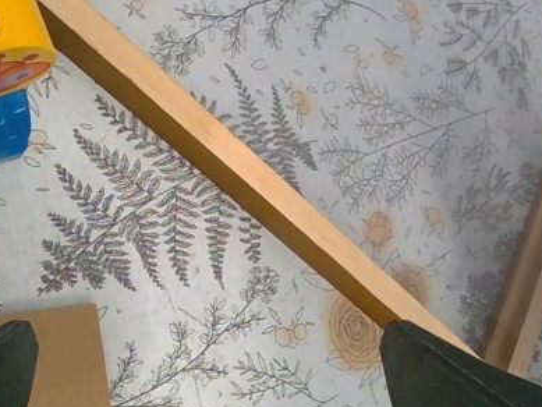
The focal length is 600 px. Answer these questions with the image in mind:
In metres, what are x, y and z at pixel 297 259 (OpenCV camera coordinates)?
(0.013, 0.029, 0.301)

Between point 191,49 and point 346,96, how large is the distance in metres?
0.10

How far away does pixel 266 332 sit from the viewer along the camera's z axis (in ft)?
0.93

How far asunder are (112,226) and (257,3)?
0.15m

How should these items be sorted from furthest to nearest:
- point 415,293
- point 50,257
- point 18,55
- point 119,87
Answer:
1. point 415,293
2. point 119,87
3. point 50,257
4. point 18,55

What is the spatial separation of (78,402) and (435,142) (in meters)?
0.26

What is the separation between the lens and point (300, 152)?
1.042ft

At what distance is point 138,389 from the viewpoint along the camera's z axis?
0.795ft

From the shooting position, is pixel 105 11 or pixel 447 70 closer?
pixel 105 11

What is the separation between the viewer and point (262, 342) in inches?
11.03

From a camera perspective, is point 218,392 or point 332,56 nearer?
point 218,392

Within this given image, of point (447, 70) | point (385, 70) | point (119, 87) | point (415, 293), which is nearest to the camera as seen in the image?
point (119, 87)

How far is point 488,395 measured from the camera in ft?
0.31

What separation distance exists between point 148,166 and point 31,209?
2.21 inches

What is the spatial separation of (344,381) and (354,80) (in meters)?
0.17

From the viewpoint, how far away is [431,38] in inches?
15.58

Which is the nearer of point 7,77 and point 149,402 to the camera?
point 7,77

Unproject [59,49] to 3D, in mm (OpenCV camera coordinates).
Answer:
(-92, -66, 257)

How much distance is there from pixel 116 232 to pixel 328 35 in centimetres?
17.2

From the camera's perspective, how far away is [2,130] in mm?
207

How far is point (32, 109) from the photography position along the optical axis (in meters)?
0.24

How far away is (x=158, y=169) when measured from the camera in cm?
27.1

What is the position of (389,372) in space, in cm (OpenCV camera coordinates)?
(2.8, 4.1, 14.5)
